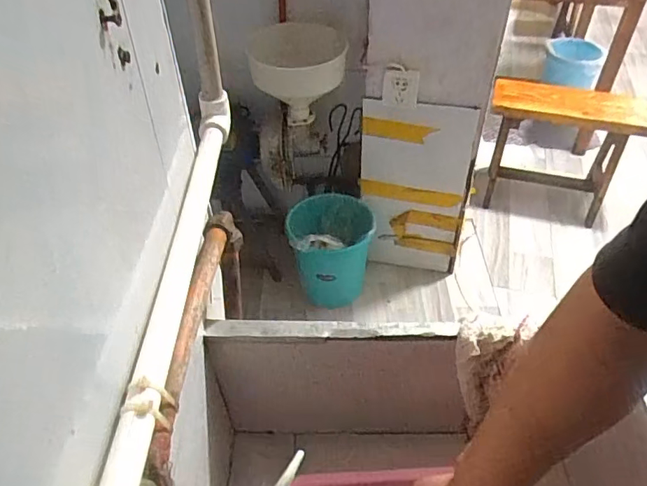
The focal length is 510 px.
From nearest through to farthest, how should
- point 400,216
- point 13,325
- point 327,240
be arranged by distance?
point 13,325 < point 327,240 < point 400,216

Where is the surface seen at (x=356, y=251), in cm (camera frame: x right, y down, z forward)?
(9.0, 2.4, 139.3)

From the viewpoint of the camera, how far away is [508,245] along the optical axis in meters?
1.745

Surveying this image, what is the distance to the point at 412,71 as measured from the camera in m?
1.211

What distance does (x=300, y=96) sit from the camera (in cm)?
126.1

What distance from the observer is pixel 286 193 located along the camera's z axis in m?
1.544

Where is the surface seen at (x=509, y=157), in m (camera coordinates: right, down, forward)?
(0.766, -0.352, 2.104)

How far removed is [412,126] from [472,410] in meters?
0.878

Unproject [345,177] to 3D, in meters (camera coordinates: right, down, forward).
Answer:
(0.070, -0.208, 1.638)

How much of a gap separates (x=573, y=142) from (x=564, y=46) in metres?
0.456

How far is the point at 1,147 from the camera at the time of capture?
18.38 inches

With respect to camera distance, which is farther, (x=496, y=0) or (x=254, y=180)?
(x=254, y=180)

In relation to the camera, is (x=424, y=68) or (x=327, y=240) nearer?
(x=424, y=68)

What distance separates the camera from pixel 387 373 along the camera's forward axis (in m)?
0.615

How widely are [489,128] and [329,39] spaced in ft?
2.942

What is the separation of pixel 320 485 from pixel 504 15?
104.2cm

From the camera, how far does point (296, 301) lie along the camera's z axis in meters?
1.555

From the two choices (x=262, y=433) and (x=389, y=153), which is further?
(x=389, y=153)

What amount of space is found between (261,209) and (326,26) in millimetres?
545

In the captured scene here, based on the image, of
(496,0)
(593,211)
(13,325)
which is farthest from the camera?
(593,211)

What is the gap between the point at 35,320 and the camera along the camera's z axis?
529 millimetres

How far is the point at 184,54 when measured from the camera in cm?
47.2
